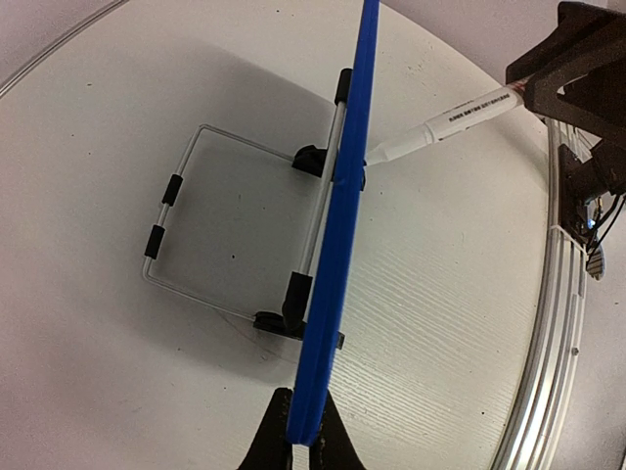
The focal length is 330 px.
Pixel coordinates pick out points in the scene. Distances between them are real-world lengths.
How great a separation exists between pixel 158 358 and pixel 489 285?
349 mm

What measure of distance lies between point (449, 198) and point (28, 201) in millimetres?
457

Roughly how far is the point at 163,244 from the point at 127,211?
0.156 ft

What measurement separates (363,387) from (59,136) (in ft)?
1.28

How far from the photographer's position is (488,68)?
0.53 meters

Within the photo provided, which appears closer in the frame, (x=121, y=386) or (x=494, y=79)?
(x=121, y=386)

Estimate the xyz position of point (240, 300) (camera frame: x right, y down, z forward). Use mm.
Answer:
(-54, 59, 269)

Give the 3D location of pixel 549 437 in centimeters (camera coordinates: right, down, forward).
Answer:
(30.4, 25.8, 27.8)

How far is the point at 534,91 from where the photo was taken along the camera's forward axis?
10.8cm

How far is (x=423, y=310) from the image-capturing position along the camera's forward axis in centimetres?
30.8

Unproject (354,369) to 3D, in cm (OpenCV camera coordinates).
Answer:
(4.3, 12.2, 27.1)

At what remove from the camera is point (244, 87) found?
1.153ft

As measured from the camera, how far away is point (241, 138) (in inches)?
12.76

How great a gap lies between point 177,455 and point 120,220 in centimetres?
20.5

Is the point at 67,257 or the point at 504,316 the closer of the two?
the point at 67,257

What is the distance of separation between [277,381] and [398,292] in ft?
0.46

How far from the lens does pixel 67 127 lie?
11.07 inches

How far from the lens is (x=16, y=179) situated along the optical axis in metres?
0.25

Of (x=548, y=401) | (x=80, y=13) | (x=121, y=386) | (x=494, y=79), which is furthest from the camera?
(x=494, y=79)

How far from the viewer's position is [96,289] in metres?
0.24

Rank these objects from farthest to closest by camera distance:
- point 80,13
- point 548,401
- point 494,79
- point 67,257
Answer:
point 494,79 → point 80,13 → point 548,401 → point 67,257

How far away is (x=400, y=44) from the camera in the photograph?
46.7 cm

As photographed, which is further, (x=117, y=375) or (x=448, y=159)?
(x=448, y=159)
